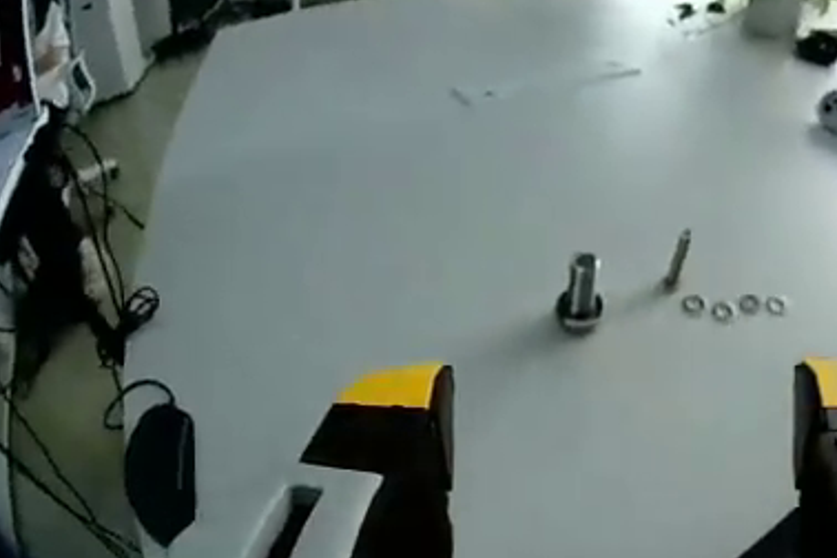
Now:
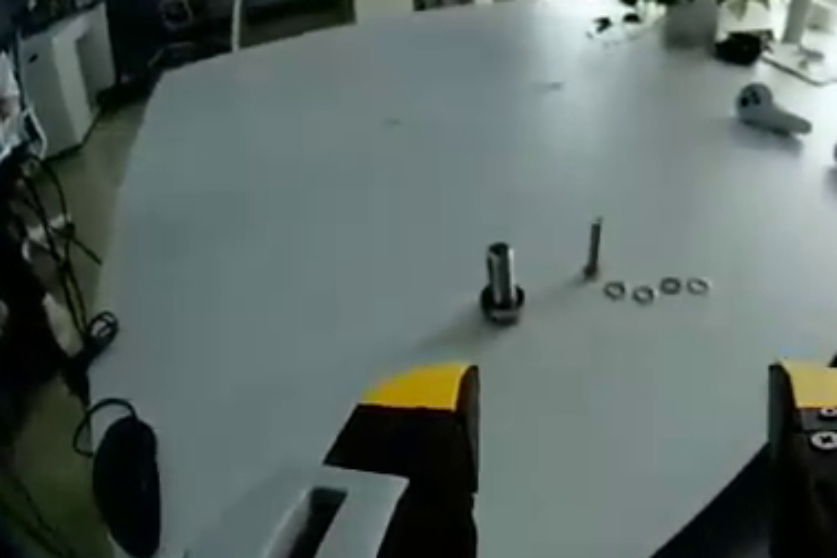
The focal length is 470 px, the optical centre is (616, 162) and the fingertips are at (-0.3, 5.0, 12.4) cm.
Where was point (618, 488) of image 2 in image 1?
[681, 513]
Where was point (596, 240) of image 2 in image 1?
[683, 253]
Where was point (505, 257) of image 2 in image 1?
[592, 269]
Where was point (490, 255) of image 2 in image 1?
[574, 266]
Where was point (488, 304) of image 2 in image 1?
[563, 312]
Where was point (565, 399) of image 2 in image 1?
[637, 418]
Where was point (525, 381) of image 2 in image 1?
[597, 397]
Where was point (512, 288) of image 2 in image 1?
[592, 298]
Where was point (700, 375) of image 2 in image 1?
[772, 401]
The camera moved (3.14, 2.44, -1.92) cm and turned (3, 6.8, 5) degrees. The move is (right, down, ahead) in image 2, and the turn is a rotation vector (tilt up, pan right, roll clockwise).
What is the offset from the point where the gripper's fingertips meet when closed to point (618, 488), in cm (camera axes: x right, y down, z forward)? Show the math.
Match in image 1: (681, 513)
Lens distortion: too large to triangulate
Depth ≈ 24.0 cm
Right of the camera ≈ 0.1 cm
Down from the camera ≈ 20.1 cm
From the fingertips = (right, down, depth) − fingertips = (0.1, 20.1, 24.0) − (-0.3, 5.0, 12.4) = (0.4, 15.1, 11.6) cm
Between the fingers? no
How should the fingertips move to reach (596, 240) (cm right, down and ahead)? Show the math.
Match in image 1: (683, 253)
Lens distortion: small
With the camera's turn undone = (683, 253) rotated by (-3, -6.8, -5) degrees = (636, 274)
Shift in x = 636 − 596 = 40 px
Pixels from centre = 636 − 616 = 20 px
Depth = (focal length × move right − pixels from centre × move ahead) ÷ shift = (470 × 3.14 − 20 × (-1.92)) ÷ 40 = (1475.8 − (-38.4)) ÷ 40 = 1514.2 ÷ 40 = 37.9 cm
Right of the camera = (x − centre x) × depth ÷ focal length = (596 − 616) × 37.9 ÷ 470 = -1.6 cm
Down from the camera = (y − centre y) × depth ÷ focal length = (240 − 162) × 37.9 ÷ 470 = 6.3 cm
From the fingertips = (right, down, depth) − fingertips = (-1.6, 6.3, 37.9) − (-0.3, 5.0, 12.4) = (-1.3, 1.3, 25.5) cm
Between the fingers? no
